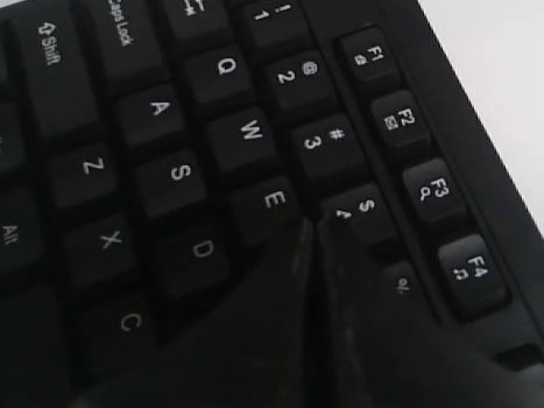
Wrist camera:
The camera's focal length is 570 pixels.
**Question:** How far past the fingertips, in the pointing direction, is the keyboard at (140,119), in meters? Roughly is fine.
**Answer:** about 0.04 m

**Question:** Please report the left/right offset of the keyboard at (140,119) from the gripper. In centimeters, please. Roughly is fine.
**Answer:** left 4 cm

